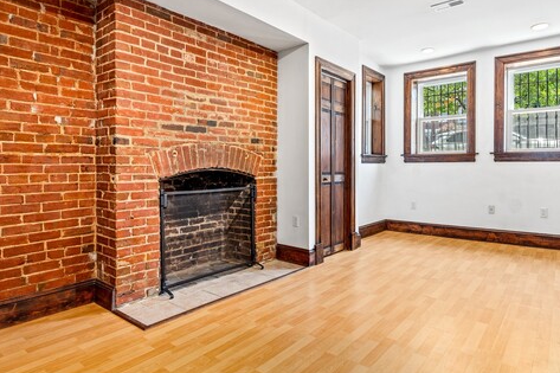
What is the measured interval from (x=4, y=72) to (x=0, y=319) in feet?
5.13

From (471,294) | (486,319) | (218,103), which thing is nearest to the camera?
(486,319)

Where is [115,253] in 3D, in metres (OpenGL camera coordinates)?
(-1.16, -0.47, -2.70)

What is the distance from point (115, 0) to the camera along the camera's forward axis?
8.52ft

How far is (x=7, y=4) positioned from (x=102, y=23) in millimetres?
545

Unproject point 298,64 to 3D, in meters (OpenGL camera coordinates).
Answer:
(0.21, 1.30, -3.75)

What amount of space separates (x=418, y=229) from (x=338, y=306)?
3100 mm

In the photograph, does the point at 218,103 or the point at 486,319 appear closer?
the point at 486,319

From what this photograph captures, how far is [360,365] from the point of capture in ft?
6.28

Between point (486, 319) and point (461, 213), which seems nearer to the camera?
point (486, 319)

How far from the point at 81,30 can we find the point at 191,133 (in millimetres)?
1083

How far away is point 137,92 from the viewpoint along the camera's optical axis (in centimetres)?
277

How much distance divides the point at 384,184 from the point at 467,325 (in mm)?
3464

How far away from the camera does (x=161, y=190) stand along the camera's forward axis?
3.00 meters

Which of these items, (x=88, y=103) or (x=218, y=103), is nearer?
(x=88, y=103)

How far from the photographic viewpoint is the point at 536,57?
4.23 meters

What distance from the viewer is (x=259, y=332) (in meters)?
2.33

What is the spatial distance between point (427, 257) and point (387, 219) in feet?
5.43

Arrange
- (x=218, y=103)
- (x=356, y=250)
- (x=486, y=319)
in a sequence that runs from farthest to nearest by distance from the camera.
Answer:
1. (x=356, y=250)
2. (x=218, y=103)
3. (x=486, y=319)

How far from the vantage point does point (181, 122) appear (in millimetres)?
3073

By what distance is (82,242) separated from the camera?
283 cm

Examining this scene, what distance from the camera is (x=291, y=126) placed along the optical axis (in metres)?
3.85

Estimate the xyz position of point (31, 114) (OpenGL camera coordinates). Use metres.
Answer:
(-1.67, 0.49, -2.55)
